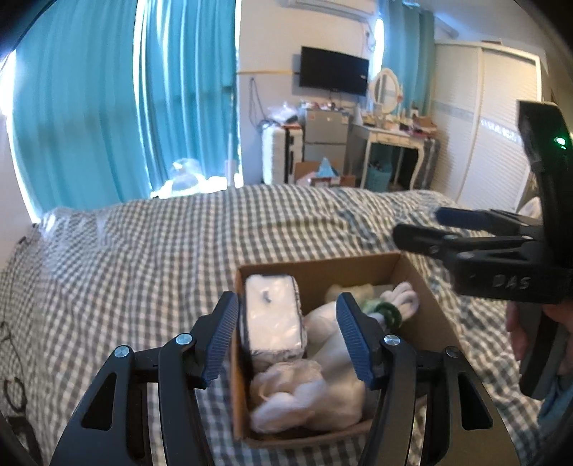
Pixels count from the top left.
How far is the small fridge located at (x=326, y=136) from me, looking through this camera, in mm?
Close to 1711 mm.
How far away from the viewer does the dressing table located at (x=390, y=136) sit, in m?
About 1.73 m.
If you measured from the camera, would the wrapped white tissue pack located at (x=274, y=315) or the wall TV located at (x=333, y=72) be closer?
The wrapped white tissue pack is closer to the camera.
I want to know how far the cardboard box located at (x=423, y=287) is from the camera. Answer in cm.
It's roughly 22 cm from the lens.
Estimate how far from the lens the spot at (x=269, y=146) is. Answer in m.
I'd say 1.71 m.
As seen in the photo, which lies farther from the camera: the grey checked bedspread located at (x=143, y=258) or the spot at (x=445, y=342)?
That's the grey checked bedspread located at (x=143, y=258).
